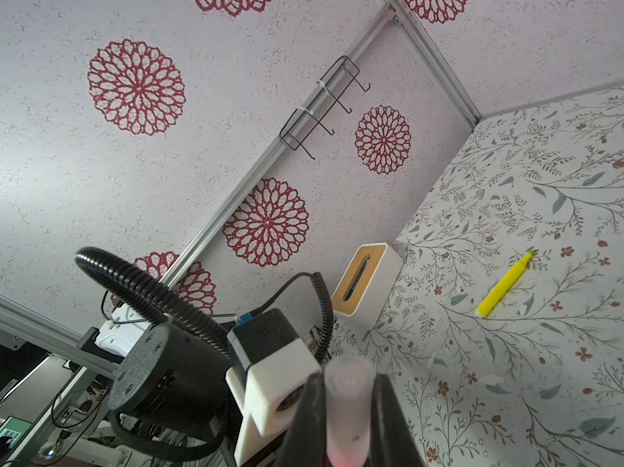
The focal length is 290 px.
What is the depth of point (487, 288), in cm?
45.5
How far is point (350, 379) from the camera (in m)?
0.084
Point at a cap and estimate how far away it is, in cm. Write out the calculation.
Pixel: (347, 406)
Edge pixels: (326, 422), (370, 422)
Span in pixels = 370 - 326 = 44 px
Actual span: about 1.1 cm
Depth = focal length * actual span / span in pixels = 290 * 1.1 / 44 = 7.2 cm
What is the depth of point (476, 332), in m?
0.425
